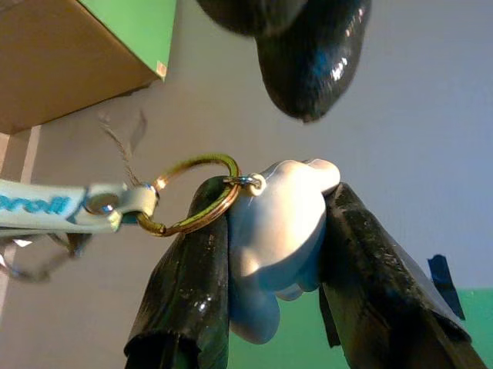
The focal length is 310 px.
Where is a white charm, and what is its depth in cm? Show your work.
Location: (278, 224)
Endpoints: (253, 342), (291, 160)
Span in pixels = √((291 - 253)² + (342 - 160)²) = 186 px
Real span ≈ 4.7 cm
Depth = focal length · real span / span in pixels = 310 · 4.7 / 186 = 7.8 cm
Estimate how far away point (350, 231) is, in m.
0.068
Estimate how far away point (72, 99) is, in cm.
72.9
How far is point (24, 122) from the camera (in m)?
0.806
